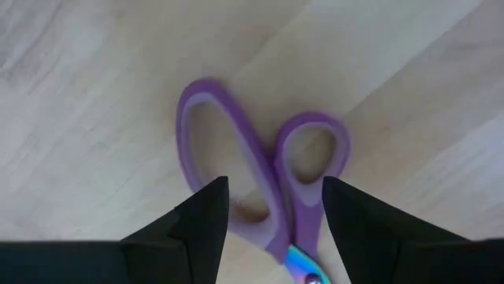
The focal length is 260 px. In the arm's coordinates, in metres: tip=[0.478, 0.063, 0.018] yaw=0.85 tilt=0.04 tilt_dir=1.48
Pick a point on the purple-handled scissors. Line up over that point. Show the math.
Purple-handled scissors: at (289, 244)
Going straight down, the gripper lands at: (275, 177)
Offset right in the image ≈ 0.009 m
Offset up in the image ≈ -0.037 m
Image right, in the arm's axes = (cos(yaw), sin(yaw)) = (cos(0.85), sin(0.85)) = (0.660, 0.751)
Image up, in the arm's axes = (-sin(yaw), cos(yaw)) = (-0.751, 0.660)
Move = offset right × image right + offset up × image up = 0.009 × (0.660, 0.751) + (-0.037) × (-0.751, 0.660) = (0.034, -0.018) m
New position = tip + move = (0.478, 0.063) + (0.034, -0.018) = (0.512, 0.045) m
Distance to move = √(0.034² + (-0.018)²) = 0.038 m
Already lined up (within 0.02 m)? 0.038 ≥ 0.02, so no
